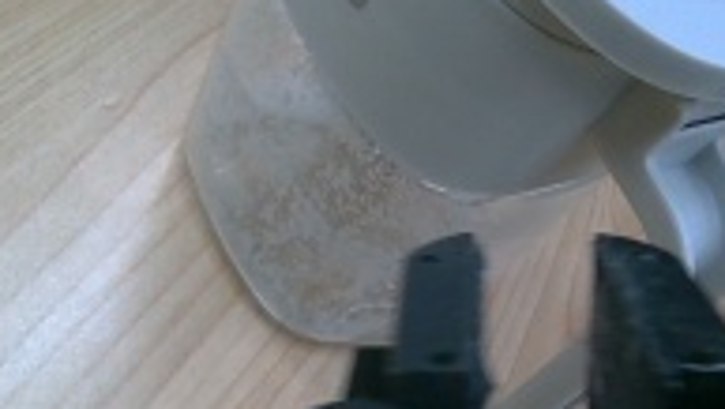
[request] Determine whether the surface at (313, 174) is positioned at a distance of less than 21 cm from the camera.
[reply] yep
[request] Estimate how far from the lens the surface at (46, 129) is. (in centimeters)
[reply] 19.2 cm
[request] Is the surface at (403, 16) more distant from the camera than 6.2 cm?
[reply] yep
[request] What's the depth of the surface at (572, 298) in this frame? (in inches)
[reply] 9.0 in
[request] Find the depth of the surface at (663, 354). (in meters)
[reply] 0.075 m
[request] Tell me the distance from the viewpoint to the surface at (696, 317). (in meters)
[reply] 0.082 m
